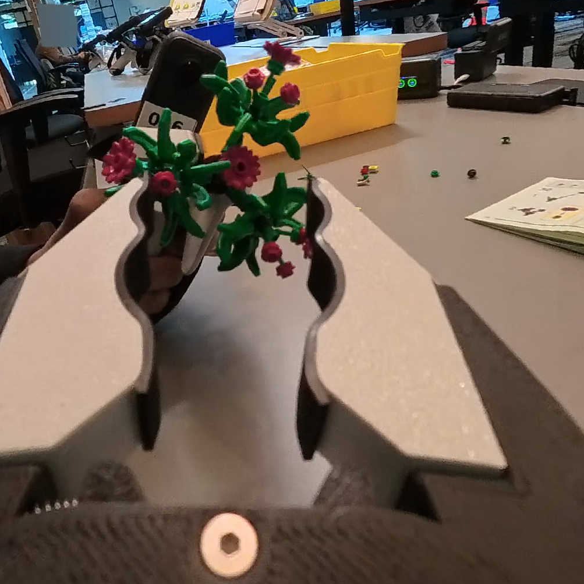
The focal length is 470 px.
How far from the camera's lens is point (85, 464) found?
66 millimetres

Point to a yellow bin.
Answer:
(339, 92)

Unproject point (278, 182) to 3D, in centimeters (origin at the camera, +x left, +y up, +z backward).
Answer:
(0.6, 4.0, -16.1)

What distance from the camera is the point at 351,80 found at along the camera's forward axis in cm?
57.1

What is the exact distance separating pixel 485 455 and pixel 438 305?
0.094 feet

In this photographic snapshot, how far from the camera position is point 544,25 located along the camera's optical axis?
2214mm

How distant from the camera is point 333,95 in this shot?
574 millimetres

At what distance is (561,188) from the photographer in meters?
0.39

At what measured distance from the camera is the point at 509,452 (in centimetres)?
7.1

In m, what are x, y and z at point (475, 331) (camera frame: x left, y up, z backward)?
(-0.031, -0.005, -0.088)

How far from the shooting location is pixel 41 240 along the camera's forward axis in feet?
5.11

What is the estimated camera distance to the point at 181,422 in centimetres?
23.8
